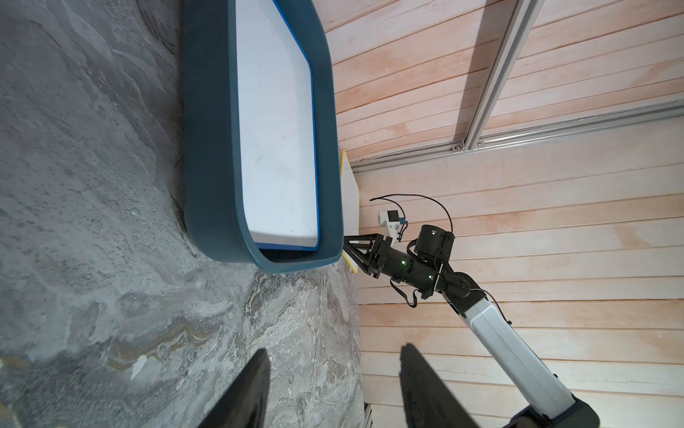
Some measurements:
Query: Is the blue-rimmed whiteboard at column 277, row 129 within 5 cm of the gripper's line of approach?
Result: No
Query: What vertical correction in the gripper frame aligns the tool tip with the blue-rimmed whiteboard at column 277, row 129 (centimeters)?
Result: Up by 4.5 cm
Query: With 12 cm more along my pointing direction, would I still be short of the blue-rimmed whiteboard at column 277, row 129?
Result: Yes
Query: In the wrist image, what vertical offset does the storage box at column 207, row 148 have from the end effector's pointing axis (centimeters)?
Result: Up by 5.2 cm
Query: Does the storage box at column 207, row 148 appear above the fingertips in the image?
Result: Yes
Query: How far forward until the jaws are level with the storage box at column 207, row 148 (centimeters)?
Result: 11.4 cm
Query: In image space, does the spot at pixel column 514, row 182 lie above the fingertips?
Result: Yes
